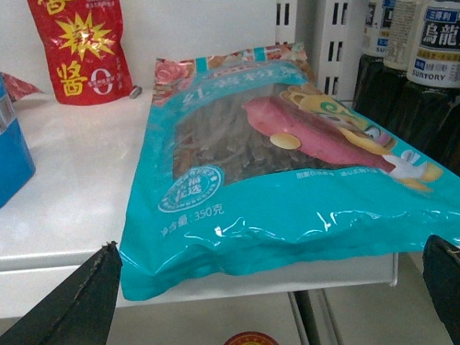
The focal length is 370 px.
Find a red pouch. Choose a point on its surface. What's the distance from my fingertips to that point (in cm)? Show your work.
Where the fingertips would meet: pixel (269, 263), depth ≈ 10.0 cm
Red pouch: pixel (74, 3), depth ≈ 40.9 cm
Ahead = object depth - fingertip depth = 40.9 - 10.0 = 30.9 cm
Right of the fingertips ≈ -19.2 cm
Down from the fingertips ≈ -22.2 cm
Total distance = √(ahead² + right² + down²) = √(30.9² + (-19.2)² + (-22.2)²) = 42.6 cm
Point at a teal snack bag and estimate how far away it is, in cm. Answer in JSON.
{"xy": [261, 177], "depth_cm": 21.7}
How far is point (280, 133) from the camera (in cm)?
25.5
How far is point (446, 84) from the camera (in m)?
0.34
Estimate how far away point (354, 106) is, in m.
0.52
